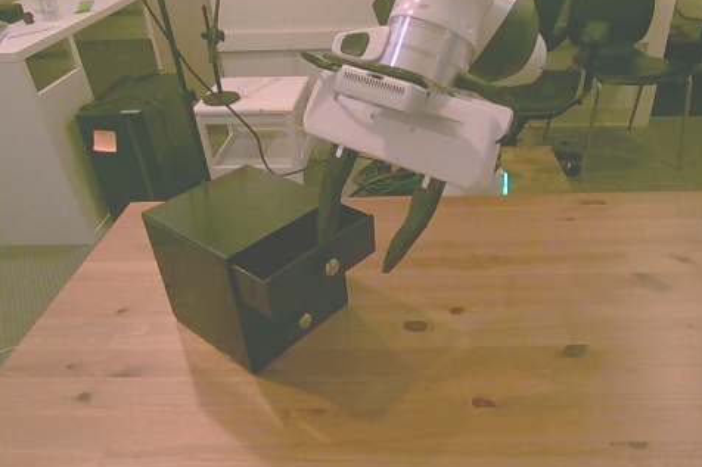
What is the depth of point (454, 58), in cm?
51.3
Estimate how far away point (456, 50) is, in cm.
51.2
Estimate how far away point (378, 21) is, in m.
0.614
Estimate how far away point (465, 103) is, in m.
0.509
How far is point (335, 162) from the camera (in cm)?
57.1
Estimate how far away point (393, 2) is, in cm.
56.3
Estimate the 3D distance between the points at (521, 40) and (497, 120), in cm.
14.7
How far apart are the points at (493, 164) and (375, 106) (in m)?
0.127
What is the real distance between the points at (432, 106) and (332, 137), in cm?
10.8
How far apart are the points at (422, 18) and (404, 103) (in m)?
0.076
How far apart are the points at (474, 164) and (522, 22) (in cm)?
20.0
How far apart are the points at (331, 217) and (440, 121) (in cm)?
14.8
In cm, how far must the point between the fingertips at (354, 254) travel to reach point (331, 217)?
4.7
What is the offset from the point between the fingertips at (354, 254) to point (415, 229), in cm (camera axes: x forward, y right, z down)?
-3.5, 5.8, -2.4
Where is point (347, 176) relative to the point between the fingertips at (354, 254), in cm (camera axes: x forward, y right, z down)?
1.4, -0.8, -7.8
